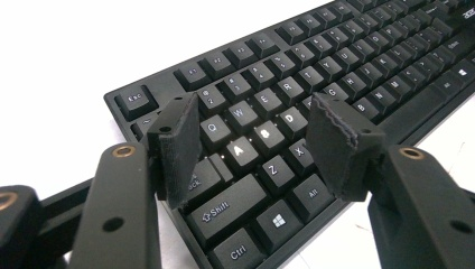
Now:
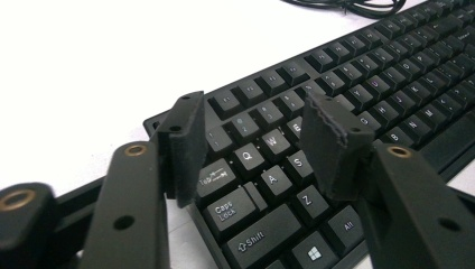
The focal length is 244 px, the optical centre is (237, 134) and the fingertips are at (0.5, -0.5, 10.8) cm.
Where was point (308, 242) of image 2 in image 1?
[273, 210]
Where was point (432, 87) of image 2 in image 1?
[399, 60]
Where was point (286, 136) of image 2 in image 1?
[254, 108]
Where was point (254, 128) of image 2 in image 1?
[221, 100]
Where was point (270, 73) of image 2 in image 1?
[239, 45]
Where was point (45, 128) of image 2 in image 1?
out of view
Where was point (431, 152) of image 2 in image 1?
[395, 122]
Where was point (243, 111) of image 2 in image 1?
[210, 83]
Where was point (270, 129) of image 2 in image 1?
[237, 101]
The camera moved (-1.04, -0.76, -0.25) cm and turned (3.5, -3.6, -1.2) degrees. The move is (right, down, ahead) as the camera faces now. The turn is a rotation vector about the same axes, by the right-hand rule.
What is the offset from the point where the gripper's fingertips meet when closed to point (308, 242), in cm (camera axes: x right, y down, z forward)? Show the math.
Same point in image 1: (273, 210)
Lens distortion: small
Without the rotation = (273, 210) rotated by (-3.5, 3.6, 1.2) degrees = (288, 229)
Disparity in x = 288 - 308 = -20 px
Pixels from centre = 288 - 237 = 51 px
Depth = (focal length × move right - pixels from centre × move ahead) / disparity = (244 × (-1.04) - 51 × (-0.25)) / (-20) = (-253.76 - (-12.75)) / (-20) = -241.01 / (-20) = 12.1 cm
Right of the camera = (x - centre x) × depth / focal length = (308 - 237) × 12.1 / 244 = 3.5 cm
Down from the camera = (y - centre y) × depth / focal length = (242 - 134) × 12.1 / 244 = 5.4 cm
Offset = (right, down, depth) - fingertips = (3.5, 5.4, 12.1) - (0.5, -0.5, 10.8) = (3.0, 5.9, 1.3) cm
Between the fingers? no
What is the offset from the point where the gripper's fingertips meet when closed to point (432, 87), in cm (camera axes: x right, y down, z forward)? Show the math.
Same point in image 1: (399, 60)
Lens distortion: small, but the point shifts too little to triangulate reliably
Depth ≈ 17.8 cm
Right of the camera ≈ 14.4 cm
Down from the camera ≈ -3.4 cm
Offset = (right, down, depth) - fingertips = (14.4, -3.4, 17.8) - (0.5, -0.5, 10.8) = (13.9, -2.9, 7.0) cm
Between the fingers? no
